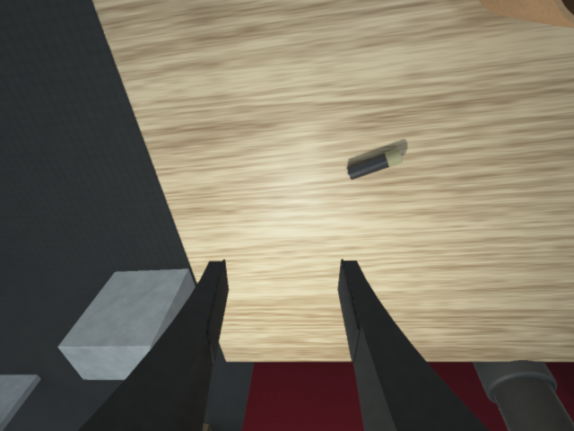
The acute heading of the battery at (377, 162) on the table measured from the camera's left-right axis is 24°.
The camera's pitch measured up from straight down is 33°.
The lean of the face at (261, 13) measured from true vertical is 90°.
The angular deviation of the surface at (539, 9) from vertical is 1°.
